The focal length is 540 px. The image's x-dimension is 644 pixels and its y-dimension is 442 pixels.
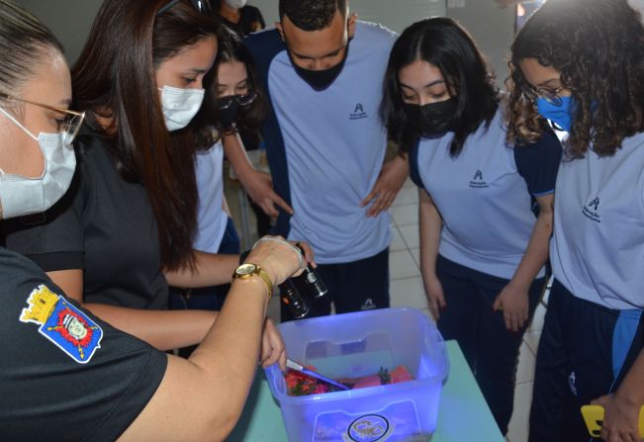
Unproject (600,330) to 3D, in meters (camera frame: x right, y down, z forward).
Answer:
(0.71, 0.28, 1.36)

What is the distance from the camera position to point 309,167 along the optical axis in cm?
190

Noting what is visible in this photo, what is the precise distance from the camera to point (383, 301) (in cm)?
212

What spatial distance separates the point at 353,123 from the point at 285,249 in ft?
2.58

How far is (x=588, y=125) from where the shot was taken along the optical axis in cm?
127

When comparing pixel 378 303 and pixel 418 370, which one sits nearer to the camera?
pixel 418 370

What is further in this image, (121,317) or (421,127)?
(421,127)

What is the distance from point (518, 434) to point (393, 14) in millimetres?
4334

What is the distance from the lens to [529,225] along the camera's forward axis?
5.57 feet

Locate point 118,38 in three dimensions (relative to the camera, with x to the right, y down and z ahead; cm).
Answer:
(-46, -41, 120)

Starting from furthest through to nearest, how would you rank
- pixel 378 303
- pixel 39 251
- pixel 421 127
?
pixel 378 303, pixel 421 127, pixel 39 251

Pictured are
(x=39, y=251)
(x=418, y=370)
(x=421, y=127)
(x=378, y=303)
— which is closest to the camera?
(x=39, y=251)

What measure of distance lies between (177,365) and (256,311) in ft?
0.61

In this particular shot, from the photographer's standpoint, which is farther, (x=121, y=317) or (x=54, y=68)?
(x=121, y=317)

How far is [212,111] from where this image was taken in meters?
1.77

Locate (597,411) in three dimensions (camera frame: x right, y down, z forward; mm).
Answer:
(666, 462, 1297)

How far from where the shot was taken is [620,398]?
1283 millimetres

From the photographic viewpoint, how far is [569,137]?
1.36 meters

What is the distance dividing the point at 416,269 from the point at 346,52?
1874 millimetres

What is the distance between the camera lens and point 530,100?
1.44 meters

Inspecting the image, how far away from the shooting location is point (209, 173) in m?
1.83

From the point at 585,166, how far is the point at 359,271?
910mm

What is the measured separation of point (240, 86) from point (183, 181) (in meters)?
0.48
